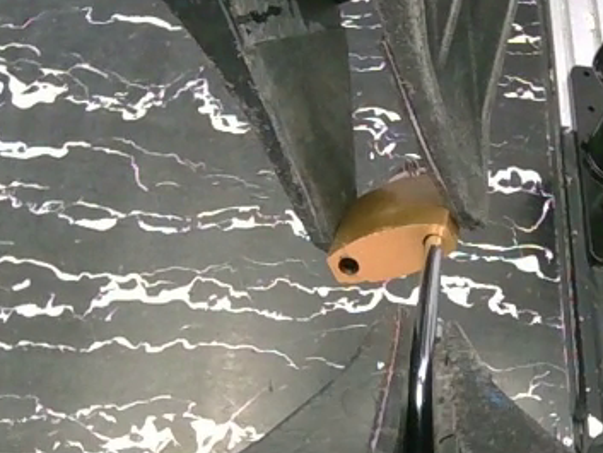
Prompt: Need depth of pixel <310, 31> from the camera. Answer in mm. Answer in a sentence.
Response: The distance between the lens and pixel <310, 31> is 196 mm.

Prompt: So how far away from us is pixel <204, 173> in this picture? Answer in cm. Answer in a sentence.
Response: Pixel <204, 173> lies at roughly 57.9 cm from the camera.

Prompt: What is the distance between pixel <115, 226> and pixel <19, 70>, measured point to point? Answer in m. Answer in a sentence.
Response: The Euclidean distance from pixel <115, 226> to pixel <19, 70> measures 0.166 m.

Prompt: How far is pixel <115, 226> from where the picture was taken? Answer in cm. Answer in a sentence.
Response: From the lens, pixel <115, 226> is about 55.5 cm away.

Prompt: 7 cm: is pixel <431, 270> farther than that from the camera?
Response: yes

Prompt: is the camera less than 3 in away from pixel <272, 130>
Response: no

